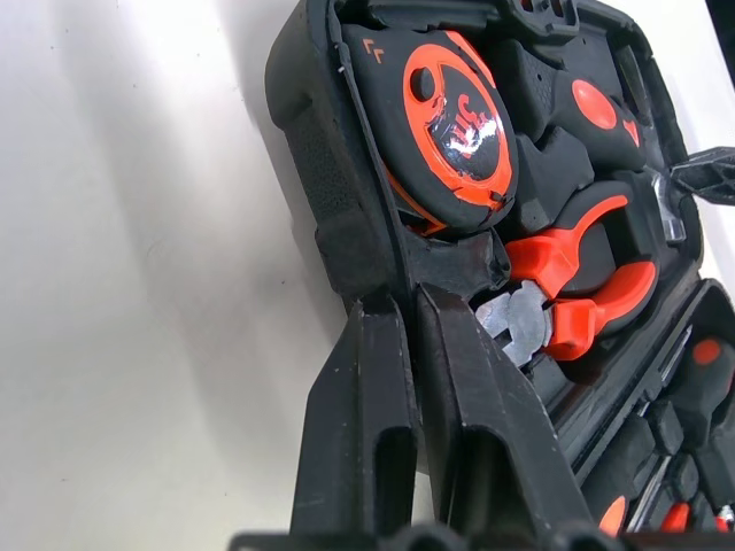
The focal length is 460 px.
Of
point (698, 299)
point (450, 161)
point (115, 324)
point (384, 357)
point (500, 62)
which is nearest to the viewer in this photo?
point (384, 357)

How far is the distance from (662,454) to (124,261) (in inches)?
7.84

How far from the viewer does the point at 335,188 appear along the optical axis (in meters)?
0.100

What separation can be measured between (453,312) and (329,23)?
0.067 metres

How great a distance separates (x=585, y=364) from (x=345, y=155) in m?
0.113

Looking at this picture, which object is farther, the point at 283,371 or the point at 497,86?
the point at 497,86

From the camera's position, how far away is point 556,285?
0.141 m

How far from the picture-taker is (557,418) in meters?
0.133

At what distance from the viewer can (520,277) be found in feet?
0.453

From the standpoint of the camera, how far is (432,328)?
0.077 m

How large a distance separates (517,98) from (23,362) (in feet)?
0.506

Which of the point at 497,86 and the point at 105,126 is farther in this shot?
the point at 497,86

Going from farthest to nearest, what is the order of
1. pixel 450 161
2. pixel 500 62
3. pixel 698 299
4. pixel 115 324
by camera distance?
pixel 698 299
pixel 500 62
pixel 450 161
pixel 115 324

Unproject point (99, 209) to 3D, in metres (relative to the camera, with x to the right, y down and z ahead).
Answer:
(-0.056, -0.014, 0.095)

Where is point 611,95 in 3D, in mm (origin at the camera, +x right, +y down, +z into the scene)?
(108, -79, 199)

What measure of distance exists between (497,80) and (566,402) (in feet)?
0.355

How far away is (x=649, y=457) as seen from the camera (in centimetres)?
16.7

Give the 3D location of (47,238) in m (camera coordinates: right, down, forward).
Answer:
(-0.063, -0.007, 0.089)

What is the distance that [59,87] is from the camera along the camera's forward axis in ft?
0.307

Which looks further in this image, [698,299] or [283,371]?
[698,299]

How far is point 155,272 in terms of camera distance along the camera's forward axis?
0.329ft

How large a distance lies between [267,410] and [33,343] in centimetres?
5.0

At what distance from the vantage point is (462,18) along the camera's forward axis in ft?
0.462
